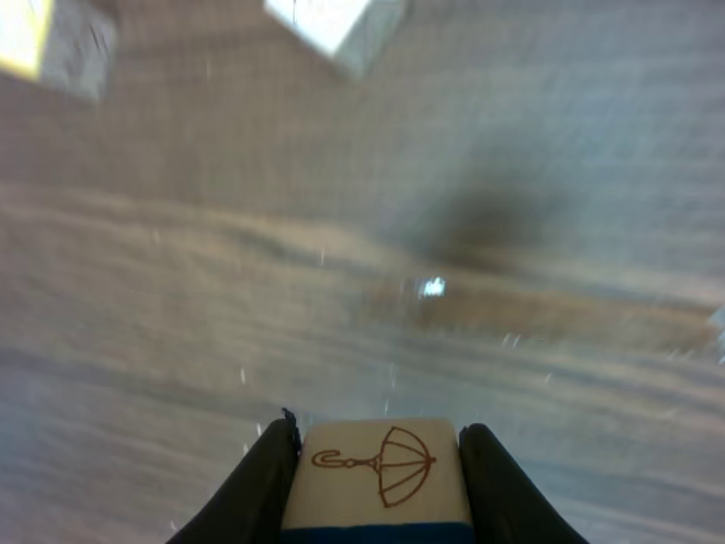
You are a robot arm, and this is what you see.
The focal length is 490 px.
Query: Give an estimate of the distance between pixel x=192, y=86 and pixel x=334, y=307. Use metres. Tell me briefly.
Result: Straight-line distance, pixel x=192, y=86 to pixel x=334, y=307: 0.102 m.
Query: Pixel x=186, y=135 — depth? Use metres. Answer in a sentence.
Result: The depth of pixel x=186, y=135 is 0.197 m.
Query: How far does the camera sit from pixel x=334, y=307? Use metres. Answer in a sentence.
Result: Pixel x=334, y=307 is at a depth of 0.186 m.
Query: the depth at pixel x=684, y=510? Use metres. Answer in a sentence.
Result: Pixel x=684, y=510 lies at roughly 0.158 m from the camera.
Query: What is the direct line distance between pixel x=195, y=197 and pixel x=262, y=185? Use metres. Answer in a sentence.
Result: Measured point to point, pixel x=195, y=197 and pixel x=262, y=185 are 0.029 m apart.
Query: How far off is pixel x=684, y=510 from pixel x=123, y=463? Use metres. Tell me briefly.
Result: Straight-line distance, pixel x=123, y=463 to pixel x=684, y=510: 0.221 m.
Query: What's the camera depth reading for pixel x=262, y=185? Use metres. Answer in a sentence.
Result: Pixel x=262, y=185 has a depth from the camera of 0.190 m.
